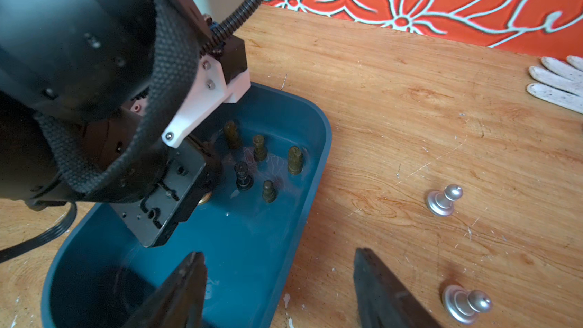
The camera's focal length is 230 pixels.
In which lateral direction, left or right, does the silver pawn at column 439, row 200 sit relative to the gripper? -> right
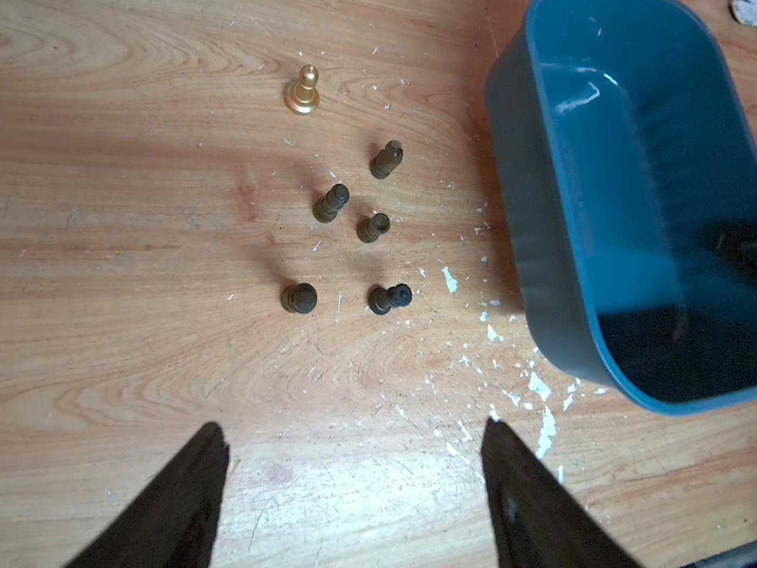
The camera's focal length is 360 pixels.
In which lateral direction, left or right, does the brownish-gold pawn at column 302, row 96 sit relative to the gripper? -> left
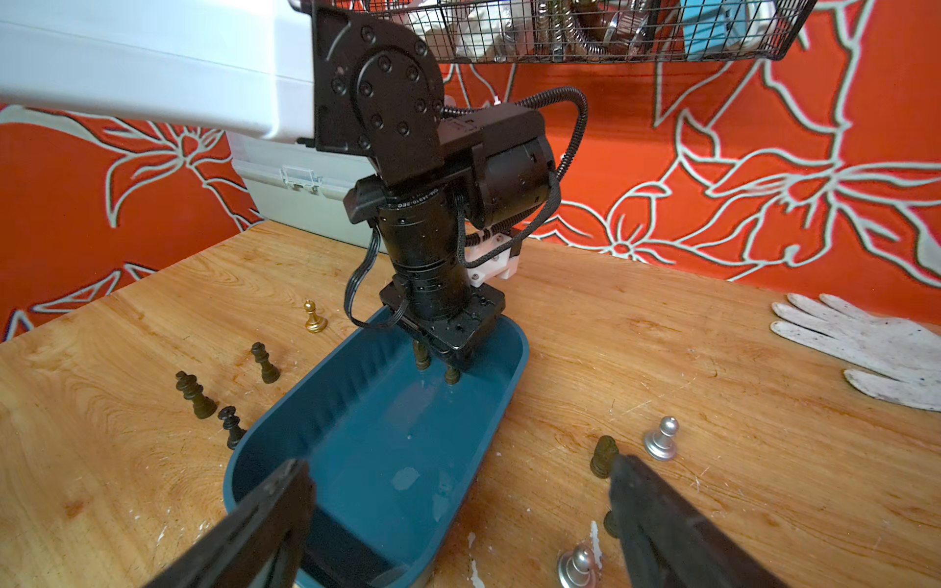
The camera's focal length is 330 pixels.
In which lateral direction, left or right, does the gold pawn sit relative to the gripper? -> left
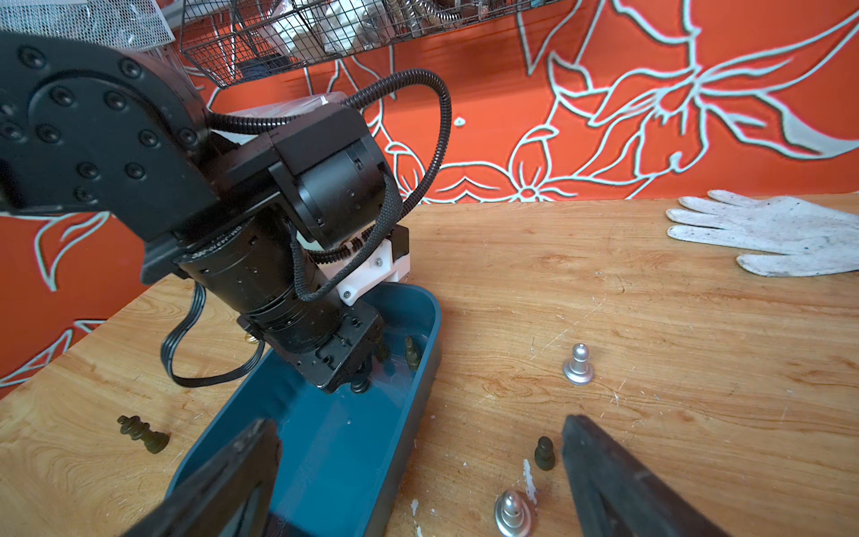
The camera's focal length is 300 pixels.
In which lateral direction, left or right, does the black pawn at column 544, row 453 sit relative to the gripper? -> right
